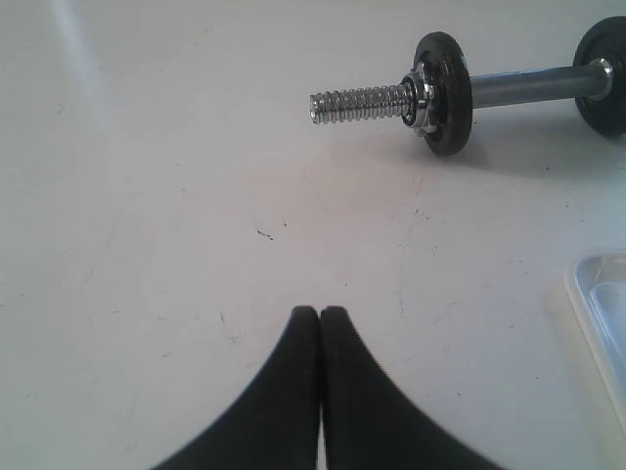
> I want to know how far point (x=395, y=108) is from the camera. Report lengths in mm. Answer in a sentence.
The camera sees point (x=395, y=108) at a depth of 371 mm.
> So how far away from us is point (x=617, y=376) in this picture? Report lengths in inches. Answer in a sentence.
Seen from the camera, point (x=617, y=376) lies at a depth of 9.8 in.
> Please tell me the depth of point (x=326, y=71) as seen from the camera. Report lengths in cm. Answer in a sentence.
Point (x=326, y=71) is at a depth of 50.1 cm.
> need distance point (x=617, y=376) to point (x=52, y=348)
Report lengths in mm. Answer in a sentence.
The segment joining point (x=617, y=376) and point (x=52, y=348) has a length of 302 mm.
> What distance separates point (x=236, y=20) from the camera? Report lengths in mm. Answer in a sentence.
Along the camera's viewing axis, point (x=236, y=20) is 602 mm out.
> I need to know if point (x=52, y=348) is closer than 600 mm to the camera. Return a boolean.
True
